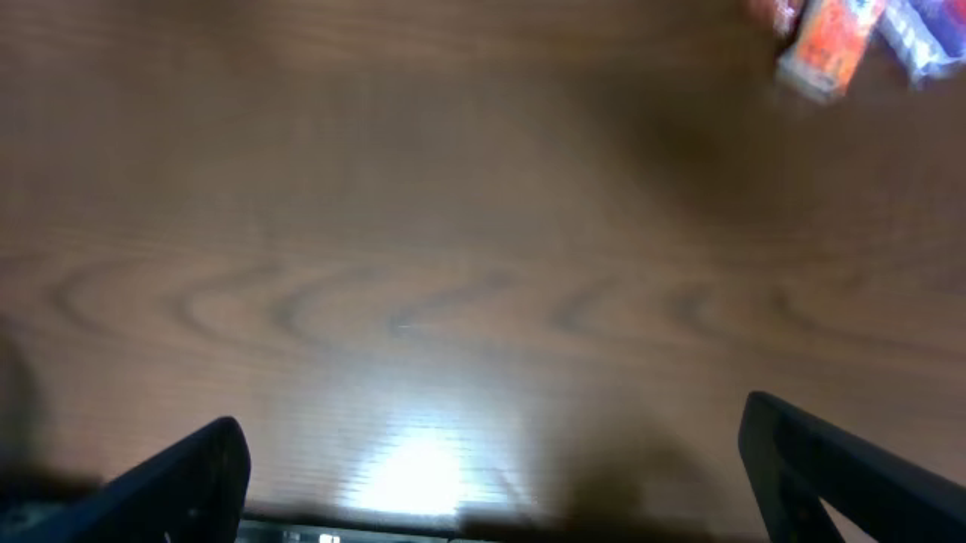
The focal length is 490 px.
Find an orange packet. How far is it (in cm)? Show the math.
Pixel: (820, 61)
Endpoints: (802, 26), (861, 55)
Apparent size = √((861 − 802)² + (55 − 26)²) = 66 px
Physical size ≈ 5.0 cm
Depth = focal length × physical size / apparent size = 490 × 5.0 / 66 = 37.1 cm
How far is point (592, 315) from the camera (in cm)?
39.6
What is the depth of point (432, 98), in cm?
41.6
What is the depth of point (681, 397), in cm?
38.7
